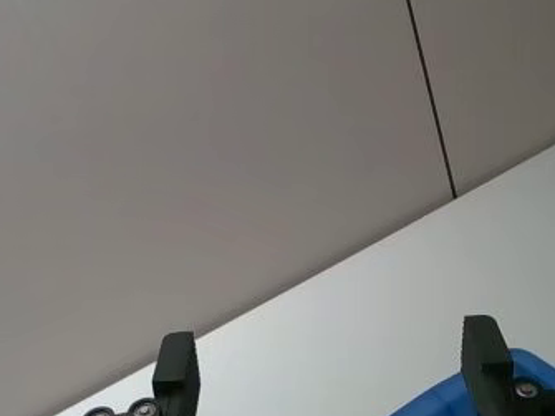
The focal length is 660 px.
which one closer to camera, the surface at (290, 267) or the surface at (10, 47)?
the surface at (10, 47)
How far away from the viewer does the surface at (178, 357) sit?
16.6 centimetres
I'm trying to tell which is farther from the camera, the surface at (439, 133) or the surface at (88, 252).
the surface at (439, 133)
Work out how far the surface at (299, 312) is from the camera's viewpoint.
54.3 centimetres
